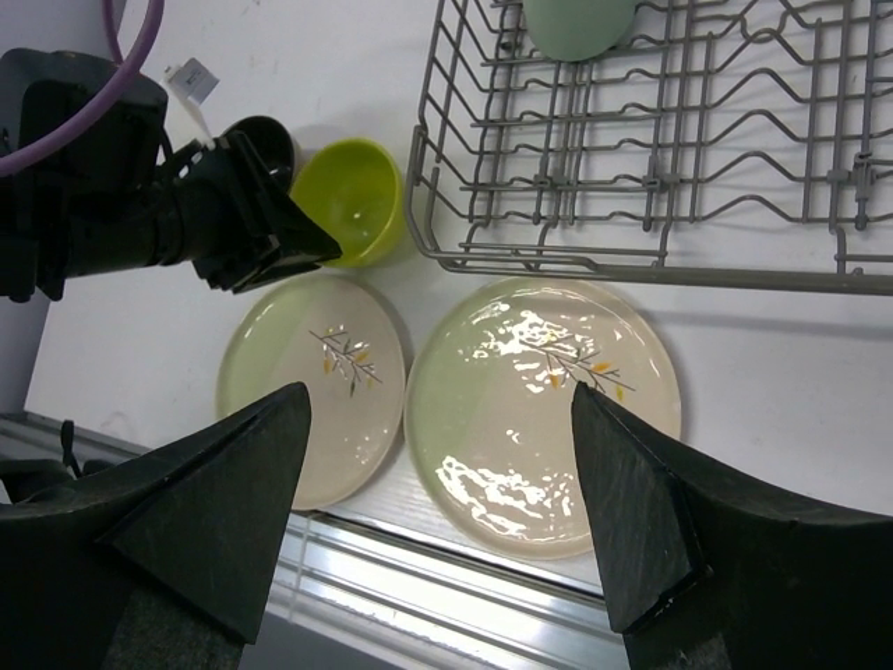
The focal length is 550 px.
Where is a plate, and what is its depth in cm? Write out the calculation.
Location: (500, 366)
Opposite edges: (451, 518), (621, 302)
Apparent span = √((621 - 451)² + (518 - 302)²) = 275 px
True span ≈ 20.9 cm
Distance from the camera = focal length · true span / apparent span = 550 · 20.9 / 275 = 41.8 cm
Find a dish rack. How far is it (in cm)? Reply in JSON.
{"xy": [712, 154], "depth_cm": 39.8}
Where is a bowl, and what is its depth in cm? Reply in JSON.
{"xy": [349, 187], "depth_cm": 50.0}
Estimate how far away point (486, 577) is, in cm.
41.3
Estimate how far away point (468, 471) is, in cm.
42.8
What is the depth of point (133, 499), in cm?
7.4
